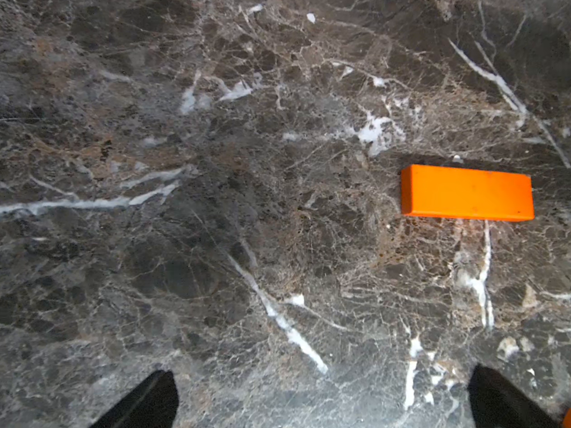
Input: How far to go forward till I'm level with the orange block at (441,191)?
Output: about 4.4 inches
Input: Lateral shift needed to align the end effector with the orange block at (441,191)?
Output: right: 3.1 inches
